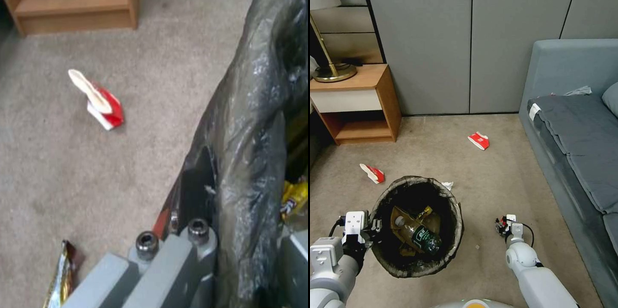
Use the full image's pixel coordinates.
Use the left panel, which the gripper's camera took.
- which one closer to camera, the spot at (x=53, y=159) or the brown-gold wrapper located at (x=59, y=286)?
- the brown-gold wrapper located at (x=59, y=286)
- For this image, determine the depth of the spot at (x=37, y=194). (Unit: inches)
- I'd say 24.1 in.
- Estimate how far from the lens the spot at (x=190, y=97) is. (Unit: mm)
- Around 697 mm.
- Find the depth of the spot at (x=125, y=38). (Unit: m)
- The depth is 0.866 m.
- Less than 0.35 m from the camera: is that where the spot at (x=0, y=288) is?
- no
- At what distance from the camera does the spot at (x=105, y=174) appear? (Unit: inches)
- The spot at (x=105, y=174) sits about 24.1 in away.
